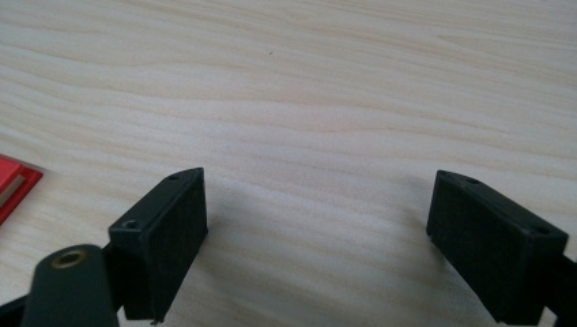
distance camera point (219, 117)
(1) 87.3 centimeters (2) 24.1 centimeters (3) 45.8 centimeters (4) 12.6 centimeters
=> 4
distance camera point (173, 30)
(1) 56.7 centimeters (2) 15.5 centimeters (3) 8.1 centimeters (4) 29.6 centimeters
=> 2
distance camera point (369, 91)
(1) 8.8 centimeters (2) 13.4 centimeters (3) 5.7 centimeters
=> 2
distance camera point (131, 79)
(1) 19.3 centimeters (2) 13.8 centimeters
=> 2
distance camera point (406, 279)
(1) 5.5 centimeters (2) 9.4 centimeters (3) 3.2 centimeters (4) 1.9 centimeters
=> 2
distance camera point (264, 275)
(1) 4.4 centimeters (2) 9.4 centimeters
=> 2
From where this photo was taken, how far away is point (185, 270)?
(1) 12.4 centimeters (2) 7.6 centimeters (3) 4.7 centimeters
=> 2
